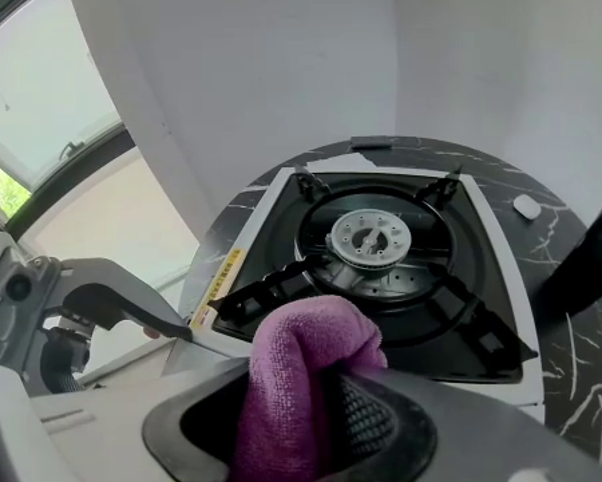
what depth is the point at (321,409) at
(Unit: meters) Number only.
0.073
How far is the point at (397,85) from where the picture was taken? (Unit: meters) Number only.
0.737
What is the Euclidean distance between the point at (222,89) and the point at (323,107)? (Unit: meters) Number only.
0.356
